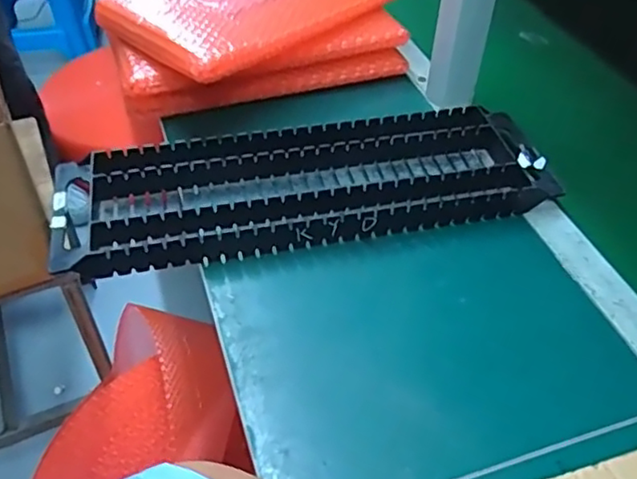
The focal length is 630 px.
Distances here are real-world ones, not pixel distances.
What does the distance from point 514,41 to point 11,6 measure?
2.123 m

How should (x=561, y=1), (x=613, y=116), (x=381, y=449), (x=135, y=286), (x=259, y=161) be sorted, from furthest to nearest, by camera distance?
(x=135, y=286)
(x=561, y=1)
(x=613, y=116)
(x=259, y=161)
(x=381, y=449)

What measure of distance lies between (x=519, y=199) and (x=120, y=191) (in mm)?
372

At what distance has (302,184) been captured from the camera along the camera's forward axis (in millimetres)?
621

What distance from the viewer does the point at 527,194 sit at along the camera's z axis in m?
0.572

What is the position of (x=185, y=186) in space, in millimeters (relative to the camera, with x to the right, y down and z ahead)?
(-129, -51, 606)

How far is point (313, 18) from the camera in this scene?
684mm

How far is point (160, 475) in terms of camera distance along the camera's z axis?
0.329m

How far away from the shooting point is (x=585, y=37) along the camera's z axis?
3.464 ft

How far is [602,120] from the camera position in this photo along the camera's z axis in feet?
2.709

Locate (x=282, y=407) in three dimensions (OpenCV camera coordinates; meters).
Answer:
(-0.026, 0.121, 0.451)

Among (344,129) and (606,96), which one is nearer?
(344,129)

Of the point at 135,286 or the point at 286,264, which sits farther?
the point at 135,286

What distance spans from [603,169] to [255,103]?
0.469m

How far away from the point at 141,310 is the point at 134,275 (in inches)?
11.95

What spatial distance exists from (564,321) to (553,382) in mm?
58

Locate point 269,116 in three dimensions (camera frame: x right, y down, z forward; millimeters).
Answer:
(-58, -146, 739)

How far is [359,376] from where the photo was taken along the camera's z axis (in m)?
0.478

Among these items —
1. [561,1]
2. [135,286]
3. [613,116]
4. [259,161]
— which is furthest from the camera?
[135,286]

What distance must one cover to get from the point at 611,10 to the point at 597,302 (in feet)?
2.238

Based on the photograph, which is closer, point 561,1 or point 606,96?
point 606,96

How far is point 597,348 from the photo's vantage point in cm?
49.5

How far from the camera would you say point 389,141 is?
2.061 feet
